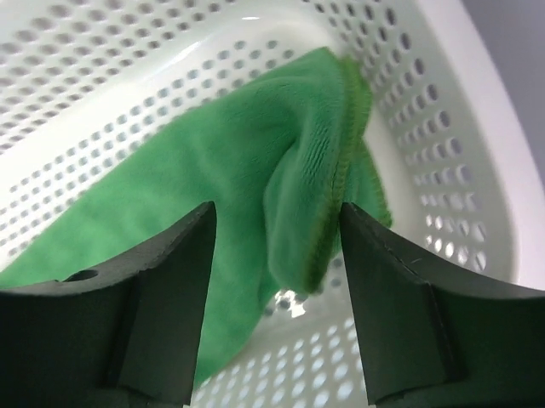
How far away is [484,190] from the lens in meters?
0.143

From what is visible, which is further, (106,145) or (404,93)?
(106,145)

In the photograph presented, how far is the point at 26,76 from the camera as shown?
19.9cm

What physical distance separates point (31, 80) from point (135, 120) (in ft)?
0.202

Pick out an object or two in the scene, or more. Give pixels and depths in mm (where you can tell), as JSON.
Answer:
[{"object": "basket wall", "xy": [129, 51], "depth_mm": 207}, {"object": "green towel", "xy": [239, 144]}]

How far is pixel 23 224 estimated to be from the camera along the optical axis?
26.3 centimetres

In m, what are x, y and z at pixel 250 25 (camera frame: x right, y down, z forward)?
(-0.013, -0.103, 0.214)

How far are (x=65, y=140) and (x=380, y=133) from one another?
0.714ft

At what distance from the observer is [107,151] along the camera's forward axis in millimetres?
245

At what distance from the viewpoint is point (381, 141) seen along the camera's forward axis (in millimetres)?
206

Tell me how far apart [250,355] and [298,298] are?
0.052 m

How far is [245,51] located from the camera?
0.741 ft

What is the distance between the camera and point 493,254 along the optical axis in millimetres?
145

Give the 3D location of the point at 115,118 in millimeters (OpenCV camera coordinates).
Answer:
(-109, -50, 240)

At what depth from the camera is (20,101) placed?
21.5 cm

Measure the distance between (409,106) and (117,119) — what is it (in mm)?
191
